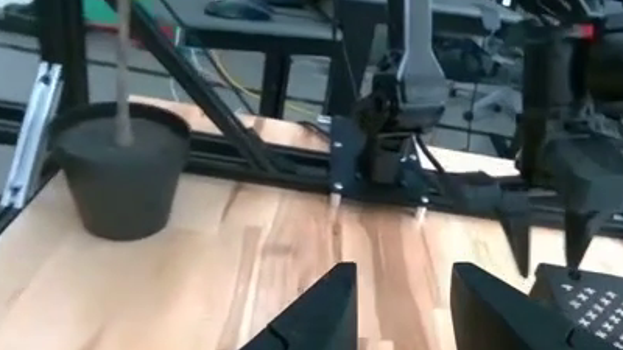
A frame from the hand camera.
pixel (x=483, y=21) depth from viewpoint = 109 centimetres
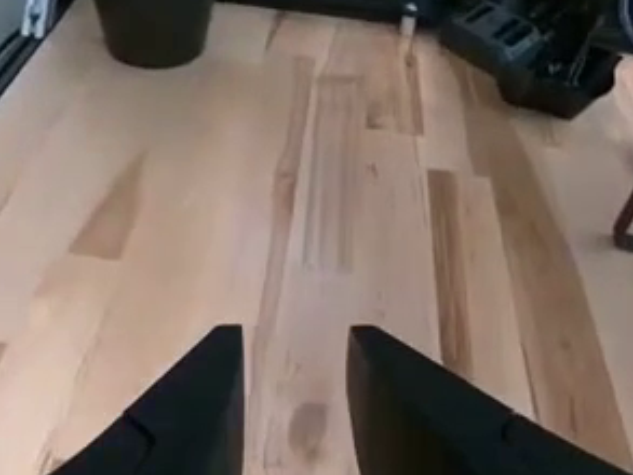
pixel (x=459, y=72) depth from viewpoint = 61 centimetres
